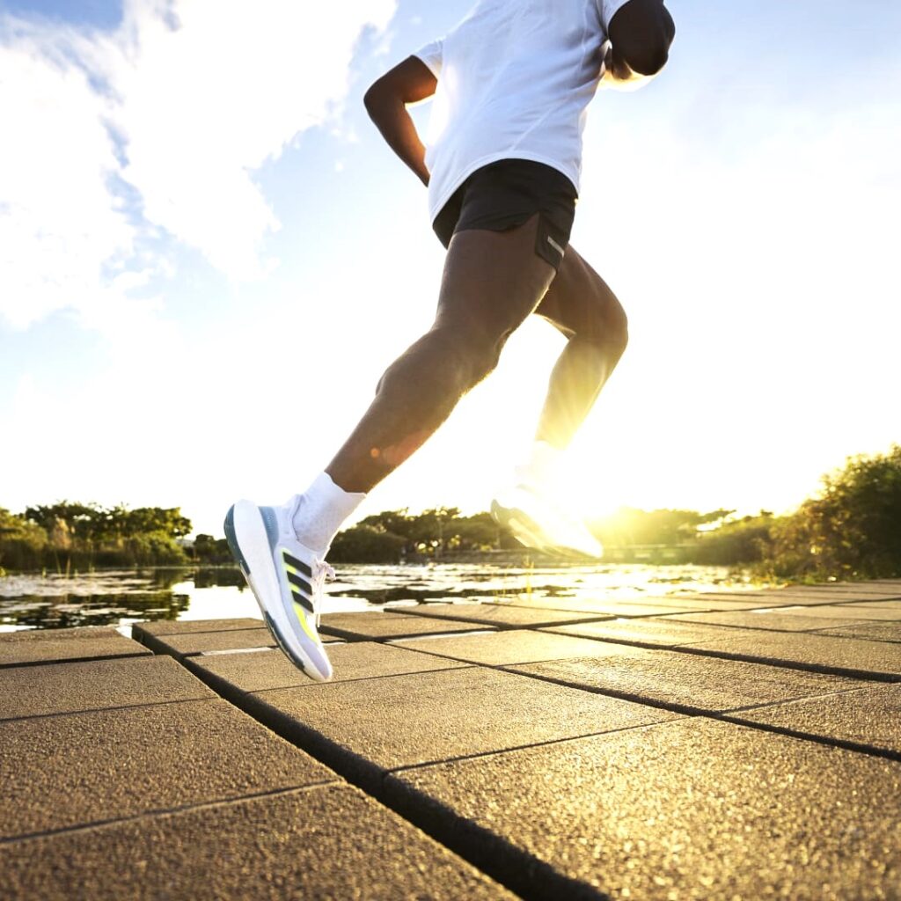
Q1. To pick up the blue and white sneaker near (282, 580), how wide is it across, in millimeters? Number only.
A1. 112

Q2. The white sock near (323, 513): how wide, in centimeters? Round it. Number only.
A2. 10

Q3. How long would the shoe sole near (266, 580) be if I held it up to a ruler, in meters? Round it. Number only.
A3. 0.28

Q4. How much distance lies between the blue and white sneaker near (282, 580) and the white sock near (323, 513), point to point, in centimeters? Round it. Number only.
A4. 11

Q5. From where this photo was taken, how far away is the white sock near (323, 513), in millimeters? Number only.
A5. 1601

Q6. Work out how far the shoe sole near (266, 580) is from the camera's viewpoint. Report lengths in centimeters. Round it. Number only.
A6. 158

